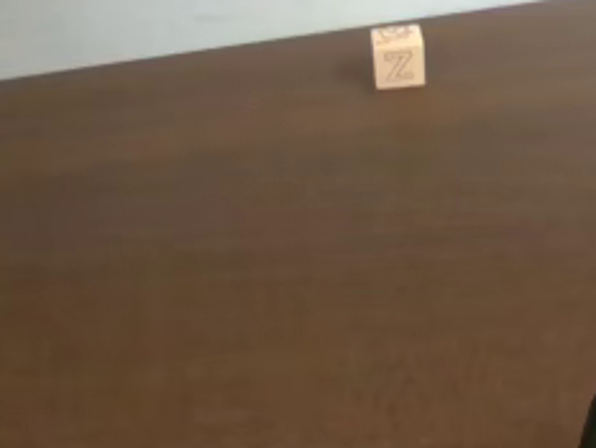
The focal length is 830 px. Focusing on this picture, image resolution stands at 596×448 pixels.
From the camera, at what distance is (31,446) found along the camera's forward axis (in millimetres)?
319

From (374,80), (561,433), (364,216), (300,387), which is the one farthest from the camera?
(374,80)

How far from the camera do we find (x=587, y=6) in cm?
57.7

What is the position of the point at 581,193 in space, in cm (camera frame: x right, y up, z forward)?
(13.1, 1.6, 41.1)

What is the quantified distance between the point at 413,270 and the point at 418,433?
0.292ft

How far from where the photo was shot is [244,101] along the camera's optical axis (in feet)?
1.743

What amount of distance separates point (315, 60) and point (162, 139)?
129 mm

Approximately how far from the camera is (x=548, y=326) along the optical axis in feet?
1.130

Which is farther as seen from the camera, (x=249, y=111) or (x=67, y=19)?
(x=67, y=19)

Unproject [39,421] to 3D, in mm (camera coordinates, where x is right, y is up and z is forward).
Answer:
(-104, -79, 330)

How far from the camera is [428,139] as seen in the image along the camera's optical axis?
1.530 ft

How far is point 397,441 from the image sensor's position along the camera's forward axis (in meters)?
0.307

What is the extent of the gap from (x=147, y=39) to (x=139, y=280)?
0.281 metres

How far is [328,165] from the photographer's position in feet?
1.496

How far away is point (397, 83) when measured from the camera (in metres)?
0.524

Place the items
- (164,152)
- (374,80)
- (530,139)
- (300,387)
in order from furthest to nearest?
(374,80)
(164,152)
(530,139)
(300,387)

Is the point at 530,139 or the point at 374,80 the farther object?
the point at 374,80

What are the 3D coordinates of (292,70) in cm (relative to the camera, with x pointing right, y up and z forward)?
(-0.4, 10.3, 55.7)

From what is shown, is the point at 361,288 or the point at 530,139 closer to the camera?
the point at 361,288

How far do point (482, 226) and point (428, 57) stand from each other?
0.184 meters

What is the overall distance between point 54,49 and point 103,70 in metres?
0.052

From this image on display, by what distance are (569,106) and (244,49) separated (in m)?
0.230

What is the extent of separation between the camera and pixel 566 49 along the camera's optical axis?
0.529 metres
